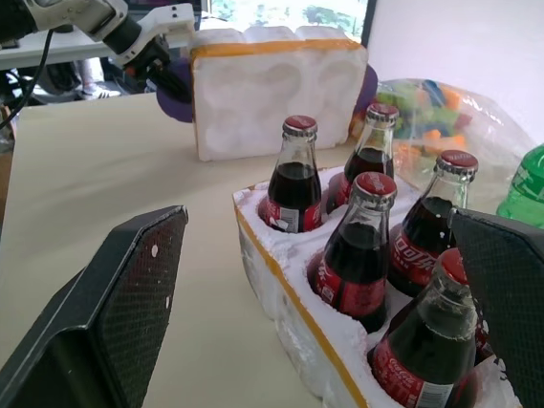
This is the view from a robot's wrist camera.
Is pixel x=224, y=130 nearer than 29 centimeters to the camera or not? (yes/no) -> No.
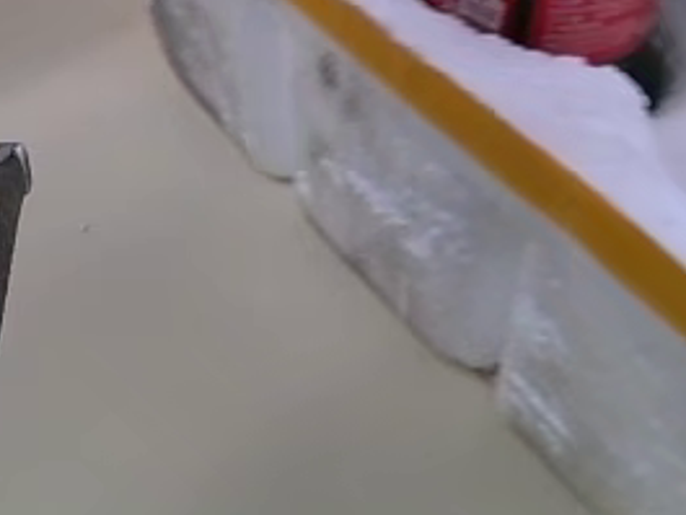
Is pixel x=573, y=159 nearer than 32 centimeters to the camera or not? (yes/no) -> Yes.
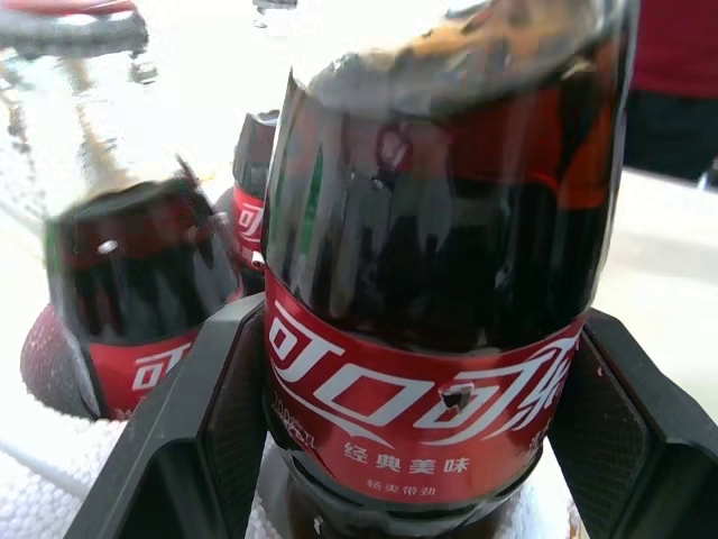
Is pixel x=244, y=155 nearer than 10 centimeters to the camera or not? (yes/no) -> No.
